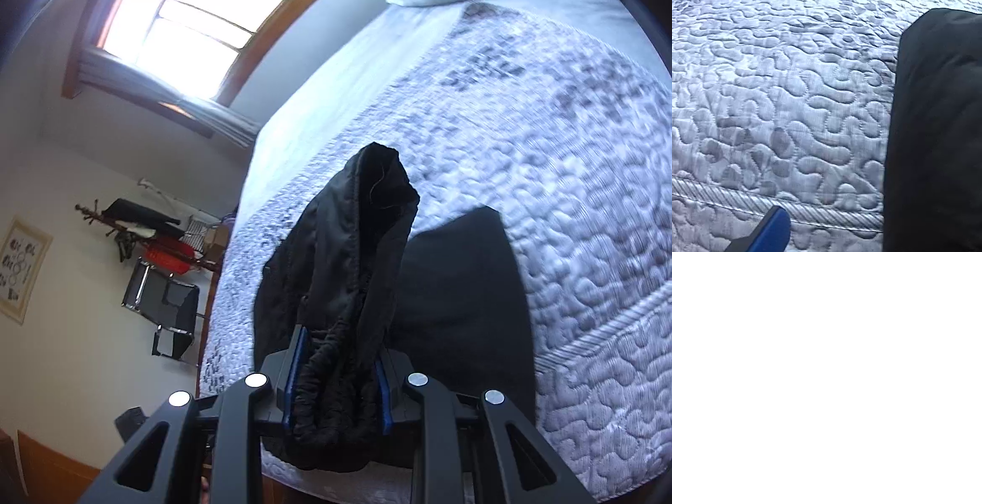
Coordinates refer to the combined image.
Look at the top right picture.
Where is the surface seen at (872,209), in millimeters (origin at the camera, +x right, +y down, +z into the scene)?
(36, 69, 225)

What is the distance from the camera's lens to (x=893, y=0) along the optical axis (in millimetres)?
407

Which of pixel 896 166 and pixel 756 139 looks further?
pixel 756 139

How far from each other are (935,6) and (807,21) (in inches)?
8.34

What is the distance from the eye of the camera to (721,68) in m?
0.308

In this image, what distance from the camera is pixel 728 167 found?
24.3cm

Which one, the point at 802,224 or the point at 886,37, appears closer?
the point at 802,224

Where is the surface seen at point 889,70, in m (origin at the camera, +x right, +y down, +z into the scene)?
(0.068, -0.062, 0.306)

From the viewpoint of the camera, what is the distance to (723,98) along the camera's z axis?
0.922ft

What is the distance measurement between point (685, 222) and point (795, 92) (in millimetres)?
165

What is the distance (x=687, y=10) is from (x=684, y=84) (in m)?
0.179

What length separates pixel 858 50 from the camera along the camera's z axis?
1.066ft

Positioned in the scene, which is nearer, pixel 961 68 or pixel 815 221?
pixel 961 68

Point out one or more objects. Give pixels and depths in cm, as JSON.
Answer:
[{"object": "quilted bed", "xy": [740, 88], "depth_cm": 28.9}]

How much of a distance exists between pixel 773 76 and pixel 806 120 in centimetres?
6.7

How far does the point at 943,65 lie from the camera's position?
7.68 inches

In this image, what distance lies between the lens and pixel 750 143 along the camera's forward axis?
9.99 inches

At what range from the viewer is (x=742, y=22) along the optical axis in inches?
14.04
